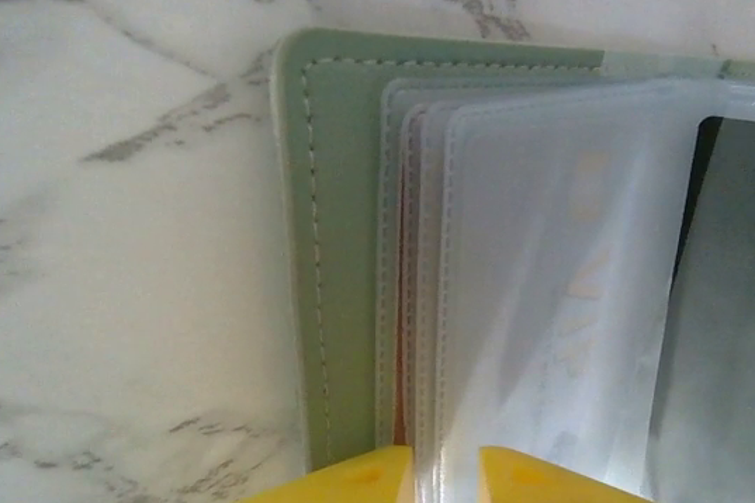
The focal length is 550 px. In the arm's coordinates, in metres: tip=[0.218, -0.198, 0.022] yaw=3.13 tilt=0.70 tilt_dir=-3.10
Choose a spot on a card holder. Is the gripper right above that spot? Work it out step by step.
Card holder: pixel (331, 250)
Spot straight below the gripper: (446, 475)
Error right in the image: about -0.013 m
Error up in the image: about 0.043 m
Image right, in the arm's axes = (cos(yaw), sin(yaw)) = (cos(3.13), sin(3.13)) = (-1.000, 0.012)
Image up, in the arm's axes = (-sin(yaw), cos(yaw)) = (-0.012, -1.000)
Move = error right * image right + error up * image up = -0.013 * (-1.000, 0.012) + 0.043 * (-0.012, -1.000) = (0.012, -0.043) m
Goal = tip + move = (0.218, -0.198) + (0.012, -0.043) = (0.230, -0.241) m
Length of the move = sqrt(0.012^2 + (-0.043)^2) = 0.045 m
Lined up (within 0.02 m)? 0.045 >= 0.02, so no
